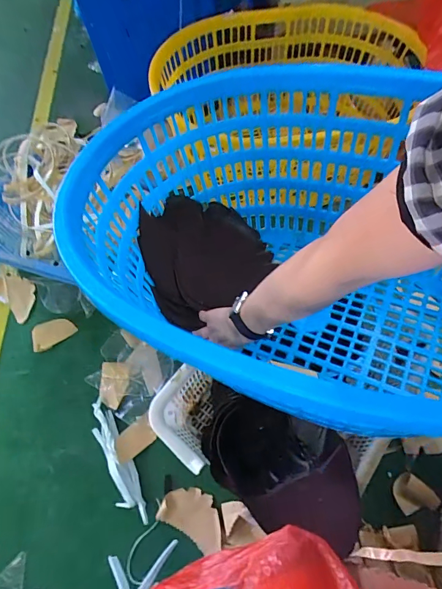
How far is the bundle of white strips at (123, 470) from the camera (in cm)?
70.1
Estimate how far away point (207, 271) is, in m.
0.611
